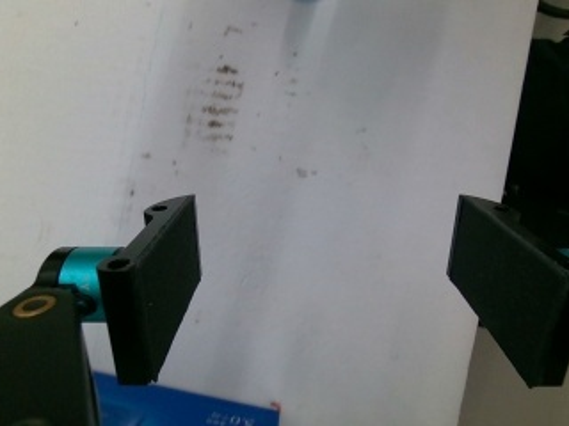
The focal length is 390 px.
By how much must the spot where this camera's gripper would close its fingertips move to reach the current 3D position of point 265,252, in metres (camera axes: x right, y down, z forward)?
(-0.027, 0.026, 0.200)

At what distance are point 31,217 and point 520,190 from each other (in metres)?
0.503

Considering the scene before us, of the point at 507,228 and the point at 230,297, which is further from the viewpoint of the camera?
the point at 230,297

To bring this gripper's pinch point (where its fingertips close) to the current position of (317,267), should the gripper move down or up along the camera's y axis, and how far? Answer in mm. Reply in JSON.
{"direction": "down", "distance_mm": 37}

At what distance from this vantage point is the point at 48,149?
315 millimetres

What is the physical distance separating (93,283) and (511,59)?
357mm

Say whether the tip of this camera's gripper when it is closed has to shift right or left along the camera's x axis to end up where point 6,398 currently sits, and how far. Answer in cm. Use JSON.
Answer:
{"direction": "left", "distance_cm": 4.9}

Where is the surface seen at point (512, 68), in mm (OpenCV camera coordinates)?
(190, -120, 314)

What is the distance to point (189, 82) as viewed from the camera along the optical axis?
31.6cm

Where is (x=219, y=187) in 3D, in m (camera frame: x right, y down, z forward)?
(-0.052, -0.021, 0.314)

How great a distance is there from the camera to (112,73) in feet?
1.038

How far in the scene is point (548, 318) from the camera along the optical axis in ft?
0.239

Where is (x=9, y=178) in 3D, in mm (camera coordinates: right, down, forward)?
(-224, -28, 315)

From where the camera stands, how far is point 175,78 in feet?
1.036

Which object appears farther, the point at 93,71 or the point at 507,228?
the point at 93,71

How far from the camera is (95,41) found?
1.042 ft

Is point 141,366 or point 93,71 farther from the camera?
point 93,71

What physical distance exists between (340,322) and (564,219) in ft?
0.977

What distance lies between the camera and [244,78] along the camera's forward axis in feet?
1.036

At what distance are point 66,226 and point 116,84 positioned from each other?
12.3cm

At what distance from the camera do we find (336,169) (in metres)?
0.313

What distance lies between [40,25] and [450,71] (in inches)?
13.48

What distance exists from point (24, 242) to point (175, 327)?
28.7cm

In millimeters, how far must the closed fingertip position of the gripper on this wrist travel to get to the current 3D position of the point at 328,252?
203

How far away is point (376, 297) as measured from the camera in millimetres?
311
